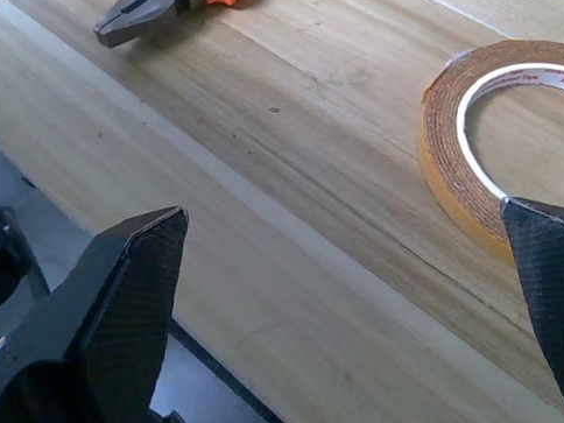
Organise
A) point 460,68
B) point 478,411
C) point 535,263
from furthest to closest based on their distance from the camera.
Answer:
point 460,68 > point 478,411 > point 535,263

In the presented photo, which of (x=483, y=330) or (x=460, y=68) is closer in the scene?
(x=483, y=330)

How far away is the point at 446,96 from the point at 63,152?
0.527 ft

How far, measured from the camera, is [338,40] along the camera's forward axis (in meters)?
0.21

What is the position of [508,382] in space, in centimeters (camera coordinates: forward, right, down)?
(14.1, 7.0, 5.3)

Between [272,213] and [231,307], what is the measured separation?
0.04 meters

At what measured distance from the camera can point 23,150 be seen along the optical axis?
0.629 feet

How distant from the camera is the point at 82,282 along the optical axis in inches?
2.63

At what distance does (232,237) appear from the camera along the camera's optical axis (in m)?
0.17

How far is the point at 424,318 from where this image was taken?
0.15 m

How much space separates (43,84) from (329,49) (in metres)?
0.13

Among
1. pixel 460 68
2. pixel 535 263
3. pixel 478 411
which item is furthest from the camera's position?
pixel 460 68

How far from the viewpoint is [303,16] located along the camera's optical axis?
0.732ft

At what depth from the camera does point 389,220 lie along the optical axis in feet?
0.55

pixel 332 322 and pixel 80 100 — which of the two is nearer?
pixel 332 322

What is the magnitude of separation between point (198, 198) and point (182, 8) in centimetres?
10.1

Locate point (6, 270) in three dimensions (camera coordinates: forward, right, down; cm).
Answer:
(46.5, -27.1, 5.8)

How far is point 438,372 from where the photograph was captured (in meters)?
0.14

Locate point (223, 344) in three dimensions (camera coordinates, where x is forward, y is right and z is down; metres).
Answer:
(0.153, -0.019, 0.043)

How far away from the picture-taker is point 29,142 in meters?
0.19

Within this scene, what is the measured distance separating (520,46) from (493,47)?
0.041ft

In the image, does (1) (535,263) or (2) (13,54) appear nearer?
(1) (535,263)

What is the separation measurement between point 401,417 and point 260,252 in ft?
0.23
